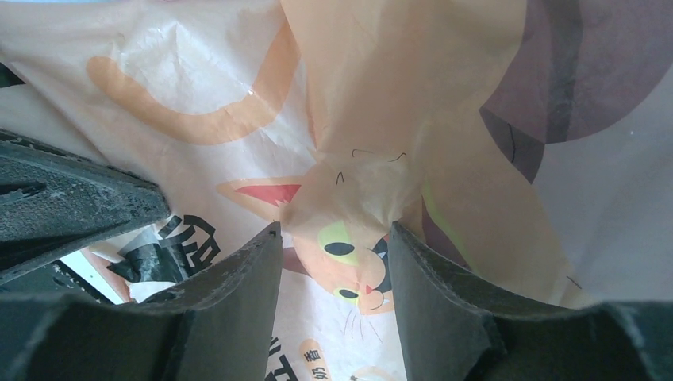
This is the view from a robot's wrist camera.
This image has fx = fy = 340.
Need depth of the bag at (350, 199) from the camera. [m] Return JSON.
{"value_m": 0.131}

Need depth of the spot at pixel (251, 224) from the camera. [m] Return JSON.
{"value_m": 0.141}

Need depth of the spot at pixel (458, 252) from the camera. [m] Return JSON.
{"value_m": 0.132}

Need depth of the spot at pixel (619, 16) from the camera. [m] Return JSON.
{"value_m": 0.095}

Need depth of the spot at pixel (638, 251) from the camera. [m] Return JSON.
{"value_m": 0.121}

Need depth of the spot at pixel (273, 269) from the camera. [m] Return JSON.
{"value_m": 0.123}

